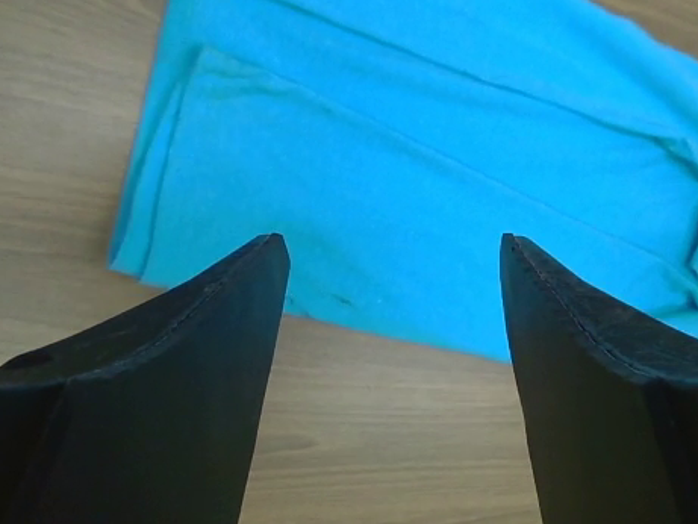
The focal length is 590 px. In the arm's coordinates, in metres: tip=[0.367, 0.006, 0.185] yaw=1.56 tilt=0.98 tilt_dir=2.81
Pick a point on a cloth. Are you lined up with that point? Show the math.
Cloth: at (379, 93)
Going straight down, the gripper lands at: (266, 219)
Error right in the picture ≈ 0.061 m
Error up in the picture ≈ 0.068 m
Picture right, in the arm's axes = (cos(yaw), sin(yaw)) = (cos(1.56), sin(1.56)) = (0.011, 1.000)
Picture up, in the arm's axes = (-sin(yaw), cos(yaw)) = (-1.000, 0.011)
Move = error right × picture right + error up × picture up = 0.061 × (0.011, 1.000) + 0.068 × (-1.000, 0.011) = (-0.067, 0.062) m
New position = tip + move = (0.367, 0.006) + (-0.067, 0.062) = (0.300, 0.068) m
Length of the move = √((-0.067)² + 0.062²) = 0.091 m
Lined up (within 0.02 m)? 0.091 ≥ 0.02, so no
